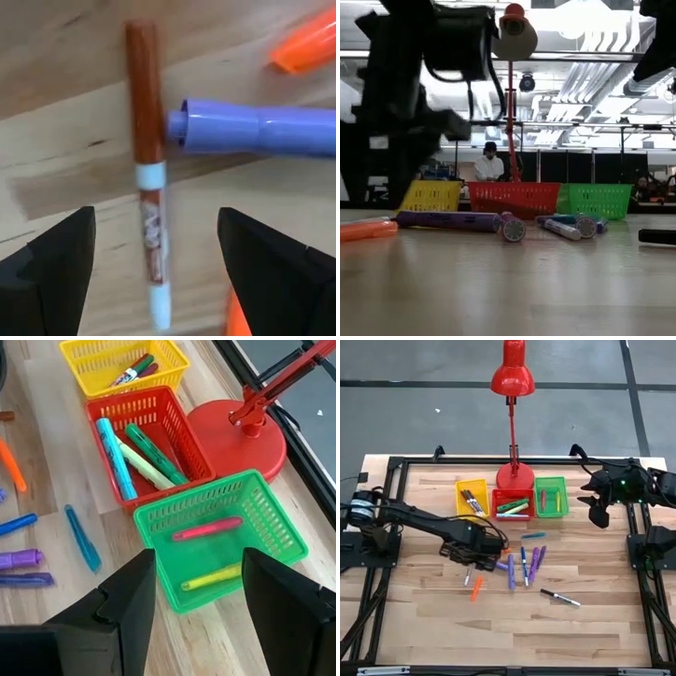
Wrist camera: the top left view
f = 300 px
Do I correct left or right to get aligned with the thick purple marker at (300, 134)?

Going by the photo, right.

